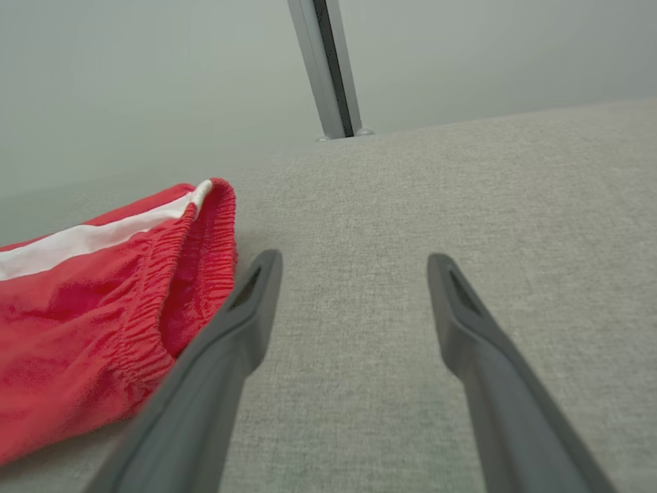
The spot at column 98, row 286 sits 195 millimetres from the camera.
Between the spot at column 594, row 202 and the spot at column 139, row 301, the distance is 238 millimetres.
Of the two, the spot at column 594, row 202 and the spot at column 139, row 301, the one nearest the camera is the spot at column 139, row 301.
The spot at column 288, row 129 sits 683 millimetres from the camera.
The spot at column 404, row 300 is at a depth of 176 millimetres.
